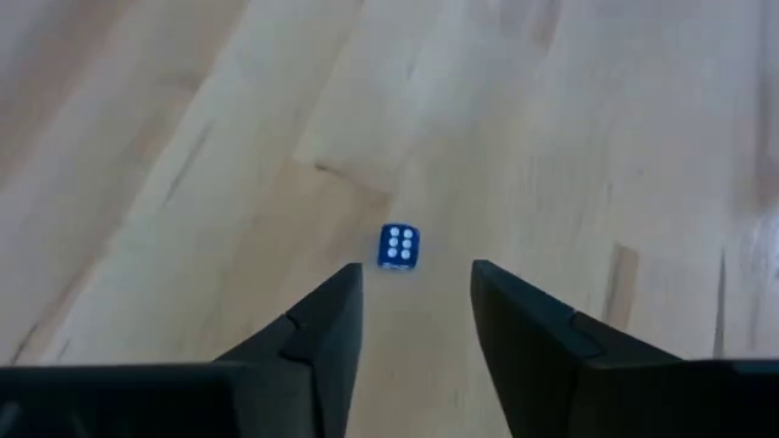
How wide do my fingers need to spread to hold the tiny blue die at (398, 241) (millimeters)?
13mm
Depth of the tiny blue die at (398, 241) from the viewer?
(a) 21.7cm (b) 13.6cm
b
